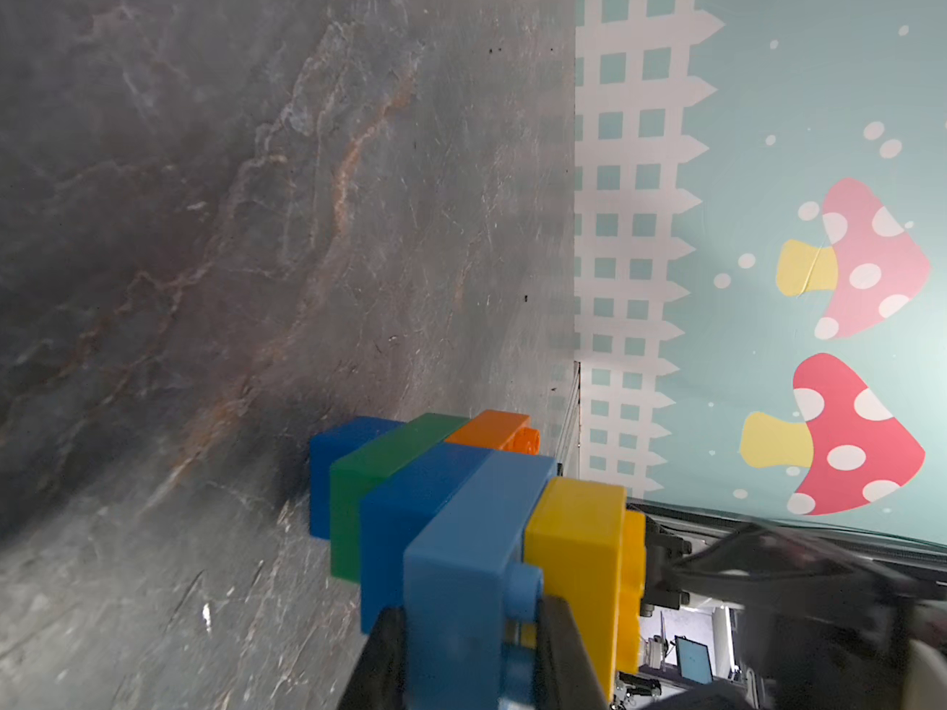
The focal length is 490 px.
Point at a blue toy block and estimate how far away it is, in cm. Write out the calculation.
Position in the image: (469, 581)
Opposite edges: (403, 582), (538, 597)
Size in the image = √((538 - 403)² + (597 - 582)²) = 136 px
True size ≈ 2.4 cm
Depth = focal length · true size / size in the image = 490 · 2.4 / 136 = 8.6 cm
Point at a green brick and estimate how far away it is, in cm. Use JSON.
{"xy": [359, 473], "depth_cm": 12.9}
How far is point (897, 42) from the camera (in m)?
0.489
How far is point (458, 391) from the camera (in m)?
0.278
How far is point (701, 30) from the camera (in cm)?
53.8
